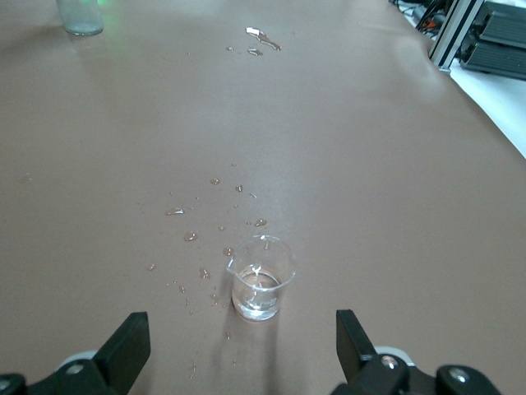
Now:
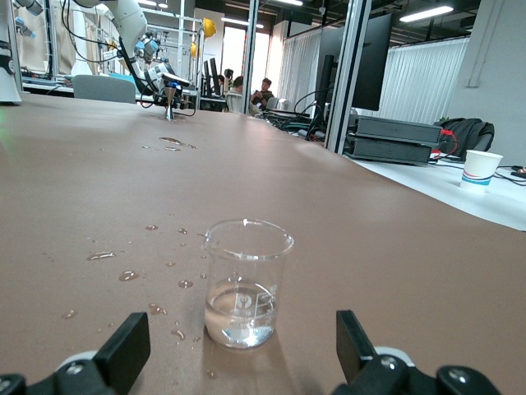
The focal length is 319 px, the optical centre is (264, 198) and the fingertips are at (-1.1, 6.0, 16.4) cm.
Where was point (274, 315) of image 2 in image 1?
[277, 303]
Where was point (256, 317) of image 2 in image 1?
[263, 303]
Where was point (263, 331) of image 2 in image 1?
[267, 312]
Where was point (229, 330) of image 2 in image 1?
[244, 307]
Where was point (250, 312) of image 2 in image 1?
[258, 299]
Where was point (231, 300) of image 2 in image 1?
[250, 284]
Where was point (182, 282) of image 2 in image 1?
[227, 249]
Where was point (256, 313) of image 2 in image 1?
[262, 300]
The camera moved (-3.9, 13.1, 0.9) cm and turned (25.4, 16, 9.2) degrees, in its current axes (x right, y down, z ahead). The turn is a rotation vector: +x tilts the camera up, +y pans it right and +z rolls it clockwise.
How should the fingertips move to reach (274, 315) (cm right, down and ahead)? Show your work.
Match in image 1: (277, 303)
Lens distortion: small
With the camera's turn undone = (277, 303) rotated by (-25.4, -16, -9.2) degrees = (212, 511)
Parallax in y = 511 - 315 = 196 px
Pixels from centre = 511 - 198 = 313 px
Depth = (focal length * move down - pixels from centre * move ahead) / parallax = (319 * 13.1 - 313 * 0.9) / 196 = (4178.9 - 281.7) / 196 = 3897.2 / 196 = 19.9 cm
Right of the camera = (x - centre x) * depth / focal length = (274 - 264) * 19.9 / 319 = 0.6 cm
Down from the camera = (y - centre y) * depth / focal length = (315 - 198) * 19.9 / 319 = 7.3 cm
From the fingertips = (right, down, depth) - fingertips = (0.6, 7.3, 19.9) - (-1.1, 6.0, 16.4) = (1.7, 1.3, 3.5) cm
Between the fingers? no
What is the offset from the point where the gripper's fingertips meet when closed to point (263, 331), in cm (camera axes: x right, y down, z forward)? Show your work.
Match in image 1: (267, 312)
Lens distortion: small
With the camera's turn undone = (267, 312) rotated by (-25.4, -16, -9.2) degrees = (200, 532)
Parallax in y = 532 - 331 = 201 px
Pixels from centre = 532 - 198 = 334 px
Depth = (focal length * move down - pixels from centre * move ahead) / parallax = (319 * 13.1 - 334 * 0.9) / 201 = (4178.9 - 300.6) / 201 = 3878.3 / 201 = 19.3 cm
Right of the camera = (x - centre x) * depth / focal length = (263 - 264) * 19.3 / 319 = -0.1 cm
Down from the camera = (y - centre y) * depth / focal length = (331 - 198) * 19.3 / 319 = 8.0 cm
From the fingertips = (right, down, depth) - fingertips = (-0.1, 8.0, 19.3) - (-1.1, 6.0, 16.4) = (1.0, 2.0, 2.9) cm
Between the fingers? no
